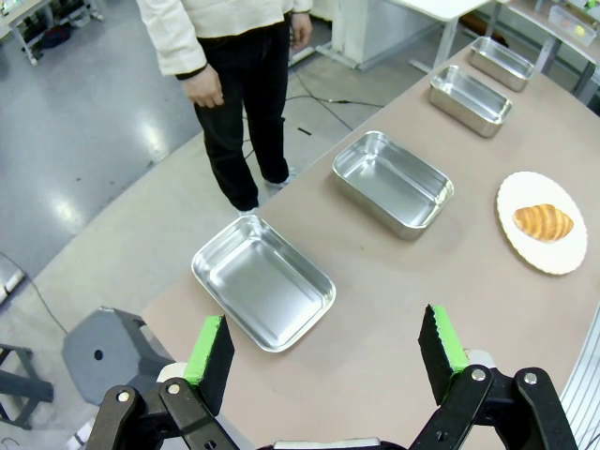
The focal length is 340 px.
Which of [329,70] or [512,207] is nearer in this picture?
[512,207]

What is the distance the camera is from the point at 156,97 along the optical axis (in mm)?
2053

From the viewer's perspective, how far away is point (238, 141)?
1.16m

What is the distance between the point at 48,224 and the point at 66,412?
106.7cm

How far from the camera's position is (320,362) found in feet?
1.46

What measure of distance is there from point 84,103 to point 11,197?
0.90 m

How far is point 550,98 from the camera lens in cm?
72.6

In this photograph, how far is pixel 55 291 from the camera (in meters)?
1.42

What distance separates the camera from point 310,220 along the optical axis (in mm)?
550

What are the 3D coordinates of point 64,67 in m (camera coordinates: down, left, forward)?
(-1.565, 2.262, 2.430)

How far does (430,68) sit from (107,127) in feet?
7.42

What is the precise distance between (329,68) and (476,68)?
152.3 cm

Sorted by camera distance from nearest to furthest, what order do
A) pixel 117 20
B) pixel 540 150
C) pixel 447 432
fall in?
pixel 447 432
pixel 540 150
pixel 117 20

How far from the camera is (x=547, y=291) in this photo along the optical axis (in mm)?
476

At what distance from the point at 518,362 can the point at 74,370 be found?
1.14 m

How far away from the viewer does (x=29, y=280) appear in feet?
4.74

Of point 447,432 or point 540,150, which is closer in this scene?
point 447,432

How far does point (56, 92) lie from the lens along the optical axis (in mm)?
2224

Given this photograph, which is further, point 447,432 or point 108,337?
point 108,337

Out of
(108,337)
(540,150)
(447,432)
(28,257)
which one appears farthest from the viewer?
(28,257)

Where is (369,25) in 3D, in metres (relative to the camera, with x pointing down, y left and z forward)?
(-1.303, -0.446, 1.869)

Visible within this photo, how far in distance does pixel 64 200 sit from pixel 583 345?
231.6cm

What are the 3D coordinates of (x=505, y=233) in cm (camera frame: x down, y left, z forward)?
(0.7, -36.0, 52.0)
